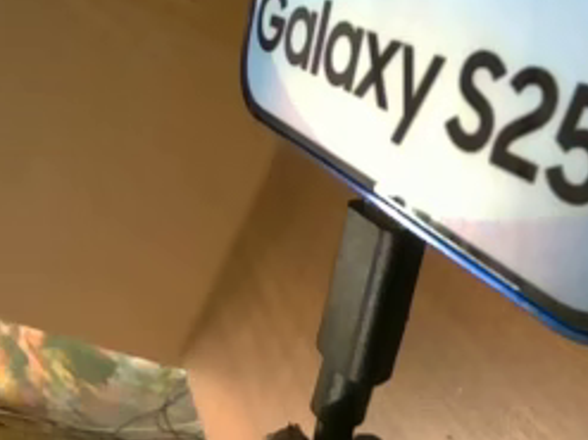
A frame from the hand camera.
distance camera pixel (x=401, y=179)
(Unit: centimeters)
7.6 cm
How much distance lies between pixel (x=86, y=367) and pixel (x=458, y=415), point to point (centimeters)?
229.6 cm
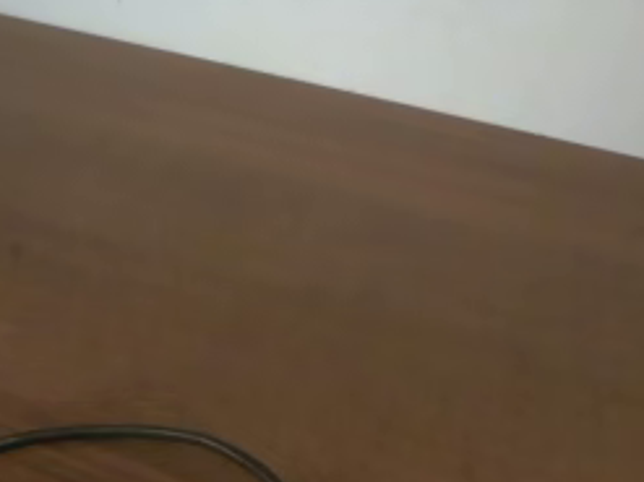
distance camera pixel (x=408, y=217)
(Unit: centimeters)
49.7 cm
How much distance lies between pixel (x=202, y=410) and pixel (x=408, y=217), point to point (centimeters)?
19.7 cm
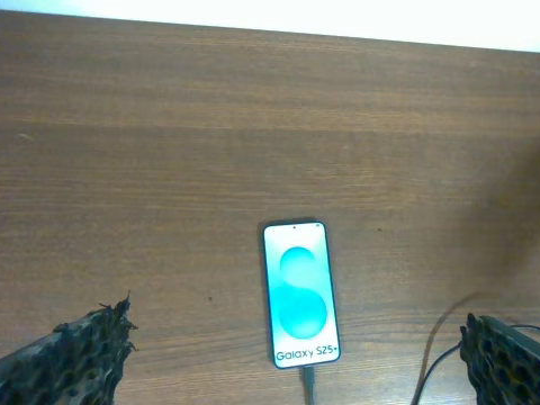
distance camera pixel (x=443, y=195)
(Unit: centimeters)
47.3 cm
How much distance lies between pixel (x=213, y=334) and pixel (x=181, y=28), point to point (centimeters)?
38.8 cm
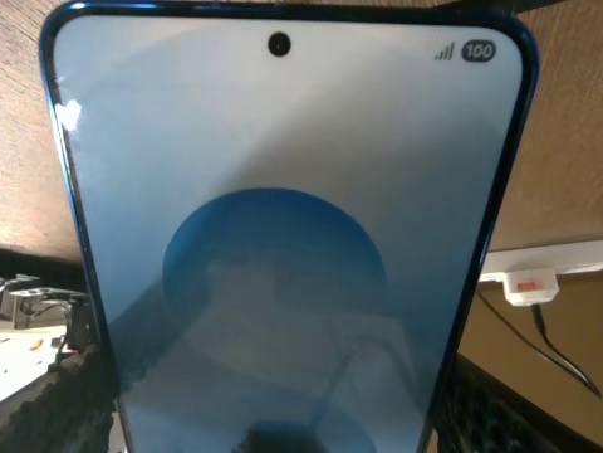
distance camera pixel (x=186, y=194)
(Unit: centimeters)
7.0 cm
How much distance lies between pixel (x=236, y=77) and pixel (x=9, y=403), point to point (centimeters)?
6.5 cm
